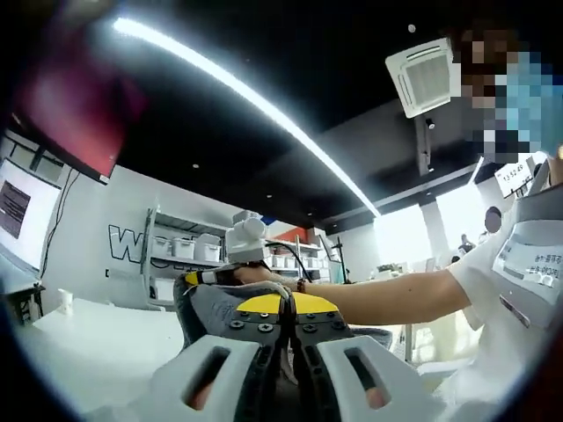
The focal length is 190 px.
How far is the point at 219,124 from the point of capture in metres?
2.358

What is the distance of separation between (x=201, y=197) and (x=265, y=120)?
1.863 meters

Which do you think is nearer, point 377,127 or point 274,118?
point 274,118

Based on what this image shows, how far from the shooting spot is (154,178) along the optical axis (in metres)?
2.579

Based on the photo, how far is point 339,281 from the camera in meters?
2.246

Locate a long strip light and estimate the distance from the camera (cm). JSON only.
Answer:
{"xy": [264, 110], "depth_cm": 172.0}

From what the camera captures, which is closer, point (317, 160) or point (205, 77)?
point (205, 77)

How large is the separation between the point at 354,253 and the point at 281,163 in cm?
406.3

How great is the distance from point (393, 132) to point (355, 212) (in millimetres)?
3368

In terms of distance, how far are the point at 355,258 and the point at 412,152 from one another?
376.6 cm

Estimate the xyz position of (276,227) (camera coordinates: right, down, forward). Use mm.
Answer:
(-201, 417, 4705)

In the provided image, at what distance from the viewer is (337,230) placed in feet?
20.606

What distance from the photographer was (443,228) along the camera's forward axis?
407.9cm

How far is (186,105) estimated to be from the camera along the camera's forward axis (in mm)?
1946

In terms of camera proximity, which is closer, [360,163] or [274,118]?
[274,118]

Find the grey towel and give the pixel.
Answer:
(205, 309)

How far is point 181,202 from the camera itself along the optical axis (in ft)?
9.448

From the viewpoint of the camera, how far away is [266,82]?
1.969m

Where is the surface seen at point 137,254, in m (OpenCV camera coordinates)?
(-2.110, 0.628, 2.003)
